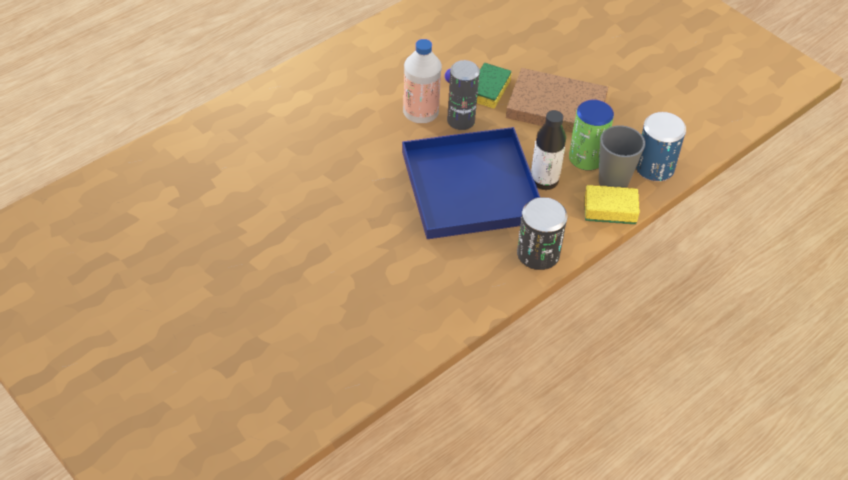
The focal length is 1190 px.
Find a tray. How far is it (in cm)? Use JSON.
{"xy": [469, 181], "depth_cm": 213.9}
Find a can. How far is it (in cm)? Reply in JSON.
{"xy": [589, 133], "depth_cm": 209.5}
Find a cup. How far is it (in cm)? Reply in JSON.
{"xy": [619, 155], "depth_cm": 205.1}
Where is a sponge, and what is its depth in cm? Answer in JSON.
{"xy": [492, 84], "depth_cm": 227.2}
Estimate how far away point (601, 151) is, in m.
2.080
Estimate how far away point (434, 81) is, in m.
2.166
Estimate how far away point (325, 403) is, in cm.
183.1
